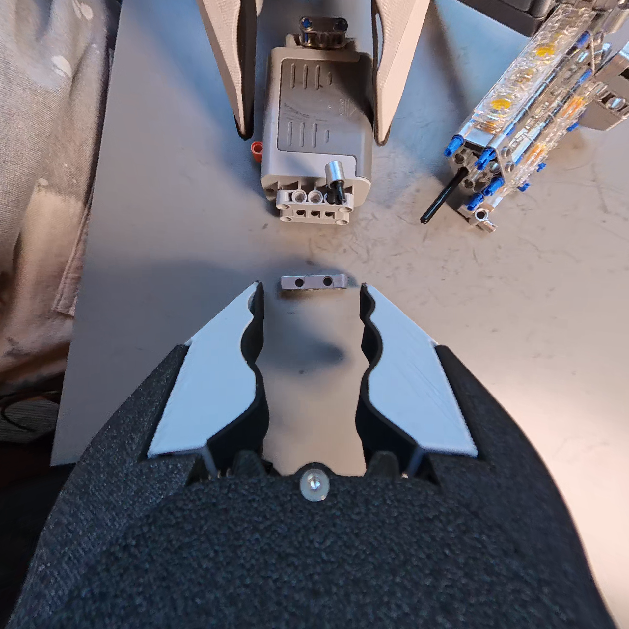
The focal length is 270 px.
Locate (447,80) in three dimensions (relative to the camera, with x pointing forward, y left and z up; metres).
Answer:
(0.164, -0.082, 0.145)

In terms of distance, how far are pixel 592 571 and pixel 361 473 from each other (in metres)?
0.145

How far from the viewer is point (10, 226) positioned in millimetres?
135

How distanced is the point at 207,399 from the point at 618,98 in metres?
0.248

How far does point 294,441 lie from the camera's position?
6.09 inches

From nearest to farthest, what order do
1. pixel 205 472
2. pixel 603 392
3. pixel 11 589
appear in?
pixel 205 472 → pixel 11 589 → pixel 603 392

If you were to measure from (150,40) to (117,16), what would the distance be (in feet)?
0.163

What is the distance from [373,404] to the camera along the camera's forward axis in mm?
72

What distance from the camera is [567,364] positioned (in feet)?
0.520

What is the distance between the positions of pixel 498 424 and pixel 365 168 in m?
0.119

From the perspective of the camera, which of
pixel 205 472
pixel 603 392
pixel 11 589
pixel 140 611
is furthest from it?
pixel 603 392

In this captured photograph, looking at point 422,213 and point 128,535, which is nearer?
point 128,535

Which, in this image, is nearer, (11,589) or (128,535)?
(128,535)

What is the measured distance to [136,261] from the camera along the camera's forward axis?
0.157 meters

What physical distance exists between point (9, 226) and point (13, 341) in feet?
0.245

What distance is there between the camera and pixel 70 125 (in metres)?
0.151

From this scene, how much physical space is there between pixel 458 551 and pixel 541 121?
0.185 metres

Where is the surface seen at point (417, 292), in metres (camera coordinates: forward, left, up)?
(0.159, -0.062, 0.013)

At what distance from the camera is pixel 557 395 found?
0.517 feet

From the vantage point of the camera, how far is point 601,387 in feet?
0.518

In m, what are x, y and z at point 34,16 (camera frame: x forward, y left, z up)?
(0.141, 0.148, 0.157)

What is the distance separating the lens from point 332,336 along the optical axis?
158 millimetres

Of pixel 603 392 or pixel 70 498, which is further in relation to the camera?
pixel 603 392
